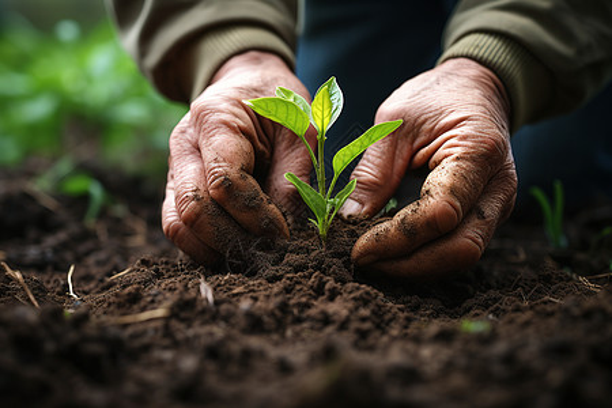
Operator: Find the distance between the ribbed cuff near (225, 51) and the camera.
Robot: 46.0 centimeters
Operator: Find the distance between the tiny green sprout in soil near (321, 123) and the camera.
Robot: 35.0 centimeters
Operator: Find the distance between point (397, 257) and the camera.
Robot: 35.1 centimeters
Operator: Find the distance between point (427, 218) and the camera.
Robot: 33.7 centimeters
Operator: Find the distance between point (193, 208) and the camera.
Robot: 35.6 centimeters
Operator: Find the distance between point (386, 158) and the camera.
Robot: 37.5 centimeters
